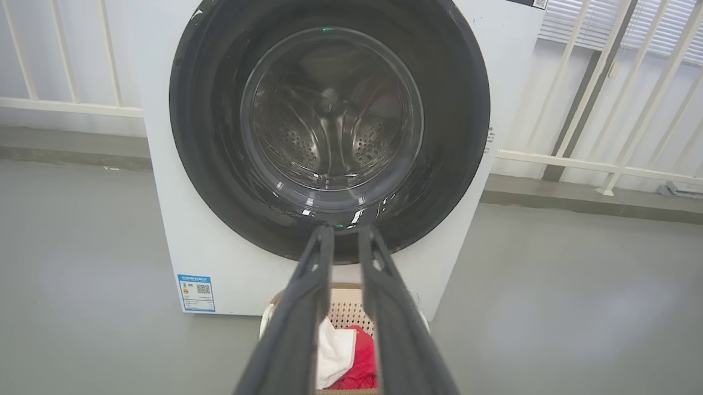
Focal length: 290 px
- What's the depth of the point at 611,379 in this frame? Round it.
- Close to 27 inches.
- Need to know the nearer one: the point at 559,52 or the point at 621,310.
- The point at 621,310, it seems.
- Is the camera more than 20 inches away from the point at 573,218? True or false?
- true
